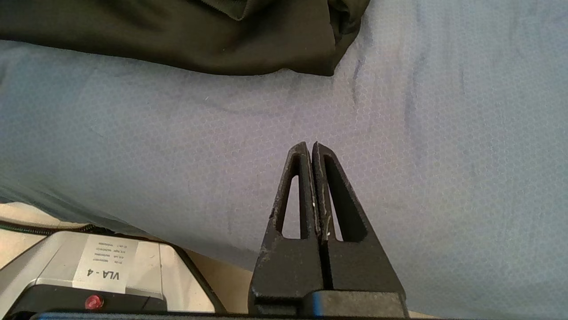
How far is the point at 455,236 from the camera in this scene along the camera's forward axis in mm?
293

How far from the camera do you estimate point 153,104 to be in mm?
320

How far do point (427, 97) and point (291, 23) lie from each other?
0.577 ft

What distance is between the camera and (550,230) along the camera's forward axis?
29.6 cm

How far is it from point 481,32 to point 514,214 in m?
0.22

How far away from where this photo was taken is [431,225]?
11.59 inches

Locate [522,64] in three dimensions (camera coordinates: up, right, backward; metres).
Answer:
(0.118, 0.290, -0.344)

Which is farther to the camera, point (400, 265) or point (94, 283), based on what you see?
point (94, 283)

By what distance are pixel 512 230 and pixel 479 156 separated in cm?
8.3

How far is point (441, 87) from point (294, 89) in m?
0.17

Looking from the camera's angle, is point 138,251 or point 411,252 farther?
point 138,251

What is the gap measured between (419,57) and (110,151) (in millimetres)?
376

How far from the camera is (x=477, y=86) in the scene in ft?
1.09

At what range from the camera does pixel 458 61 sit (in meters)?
0.34

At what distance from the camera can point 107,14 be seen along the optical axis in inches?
12.05

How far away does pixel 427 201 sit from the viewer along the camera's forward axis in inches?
11.69

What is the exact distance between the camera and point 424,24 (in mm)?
362

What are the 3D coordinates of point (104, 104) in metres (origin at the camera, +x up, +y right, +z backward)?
(0.064, -0.205, -0.320)

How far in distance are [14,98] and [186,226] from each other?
24.6cm

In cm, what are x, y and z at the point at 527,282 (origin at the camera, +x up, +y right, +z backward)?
(-12.9, 25.6, -29.9)
